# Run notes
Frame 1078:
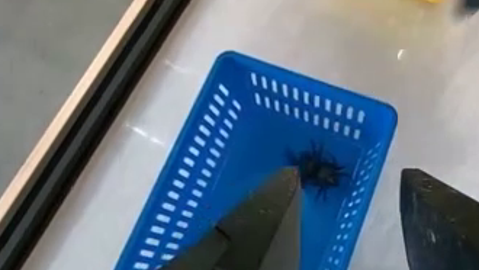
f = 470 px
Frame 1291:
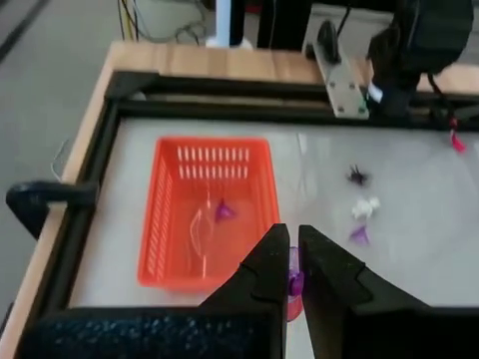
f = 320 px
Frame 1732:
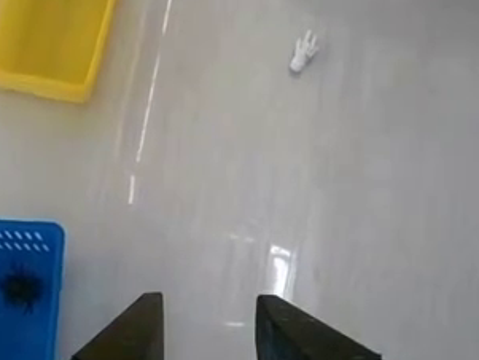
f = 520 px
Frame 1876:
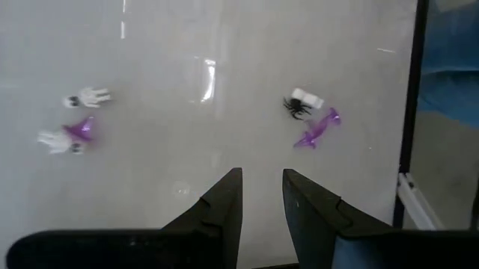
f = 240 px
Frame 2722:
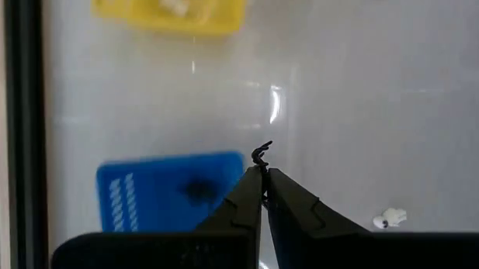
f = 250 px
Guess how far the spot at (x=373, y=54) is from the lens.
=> ~27.1 centimeters
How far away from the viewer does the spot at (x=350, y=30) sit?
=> ~26.7 centimeters
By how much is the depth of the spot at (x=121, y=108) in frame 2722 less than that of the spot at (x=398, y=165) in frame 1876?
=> 8.1 centimeters
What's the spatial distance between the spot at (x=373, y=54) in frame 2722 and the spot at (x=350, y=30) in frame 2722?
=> ~3.7 centimeters
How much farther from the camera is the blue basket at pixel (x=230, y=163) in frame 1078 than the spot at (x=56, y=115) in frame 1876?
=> 11.2 centimeters
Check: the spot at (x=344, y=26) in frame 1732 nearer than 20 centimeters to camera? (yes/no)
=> no
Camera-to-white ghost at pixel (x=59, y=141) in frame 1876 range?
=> ~21.0 centimeters
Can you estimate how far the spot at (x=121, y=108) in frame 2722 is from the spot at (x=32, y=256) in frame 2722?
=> ~15.9 centimeters
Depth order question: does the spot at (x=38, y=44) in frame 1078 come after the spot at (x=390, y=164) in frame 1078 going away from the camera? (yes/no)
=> yes
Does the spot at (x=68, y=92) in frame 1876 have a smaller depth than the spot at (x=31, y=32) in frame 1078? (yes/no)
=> yes
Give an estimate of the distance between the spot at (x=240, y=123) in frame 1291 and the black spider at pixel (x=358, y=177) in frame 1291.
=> ~16.9 centimeters
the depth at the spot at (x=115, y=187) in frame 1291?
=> ~36.1 centimeters
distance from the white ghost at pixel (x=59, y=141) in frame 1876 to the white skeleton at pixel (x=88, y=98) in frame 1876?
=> ~4.5 centimeters
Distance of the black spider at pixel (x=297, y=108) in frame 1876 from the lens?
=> ~27.2 centimeters
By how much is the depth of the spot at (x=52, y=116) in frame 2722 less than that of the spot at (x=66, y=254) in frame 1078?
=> 9.4 centimeters
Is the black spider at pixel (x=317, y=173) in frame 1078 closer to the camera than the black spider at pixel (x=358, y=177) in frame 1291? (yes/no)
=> yes
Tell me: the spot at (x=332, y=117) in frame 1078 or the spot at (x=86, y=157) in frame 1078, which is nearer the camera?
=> the spot at (x=332, y=117) in frame 1078
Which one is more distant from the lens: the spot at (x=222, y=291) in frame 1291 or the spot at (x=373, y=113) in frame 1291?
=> the spot at (x=373, y=113) in frame 1291
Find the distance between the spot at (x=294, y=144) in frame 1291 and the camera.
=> ~42.0 centimeters
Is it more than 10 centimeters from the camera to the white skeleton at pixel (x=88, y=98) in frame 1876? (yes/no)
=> yes
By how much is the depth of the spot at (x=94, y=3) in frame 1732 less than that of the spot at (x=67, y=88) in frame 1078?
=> 93.3 centimeters
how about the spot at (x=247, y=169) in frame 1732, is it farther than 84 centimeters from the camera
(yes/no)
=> no
